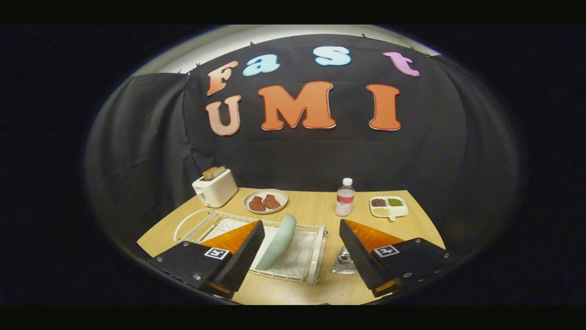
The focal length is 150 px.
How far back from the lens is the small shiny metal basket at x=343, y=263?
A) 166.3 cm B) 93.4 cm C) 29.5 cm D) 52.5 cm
C
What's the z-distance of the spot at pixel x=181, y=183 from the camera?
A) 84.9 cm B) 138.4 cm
A
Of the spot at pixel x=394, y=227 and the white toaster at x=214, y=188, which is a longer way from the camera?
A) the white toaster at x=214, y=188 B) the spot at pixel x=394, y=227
A
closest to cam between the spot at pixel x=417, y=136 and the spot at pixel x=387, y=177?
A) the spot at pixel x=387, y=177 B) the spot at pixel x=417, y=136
B
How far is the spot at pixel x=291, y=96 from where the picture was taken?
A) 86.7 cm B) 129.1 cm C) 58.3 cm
C
